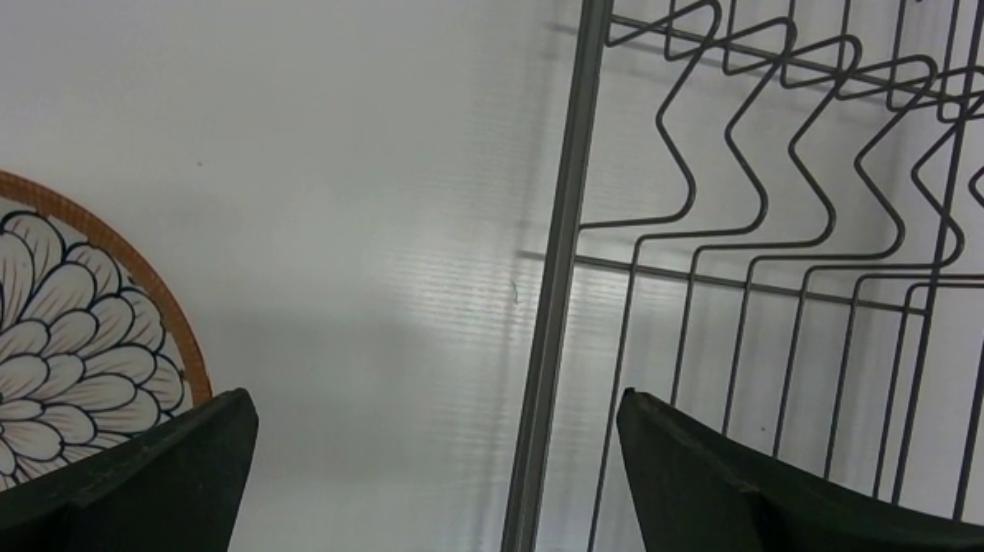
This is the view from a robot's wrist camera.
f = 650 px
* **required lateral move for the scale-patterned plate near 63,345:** left
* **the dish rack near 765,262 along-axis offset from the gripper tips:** 15.7 centimeters
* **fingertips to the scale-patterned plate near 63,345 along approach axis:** 8.6 centimeters
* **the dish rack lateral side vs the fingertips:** right
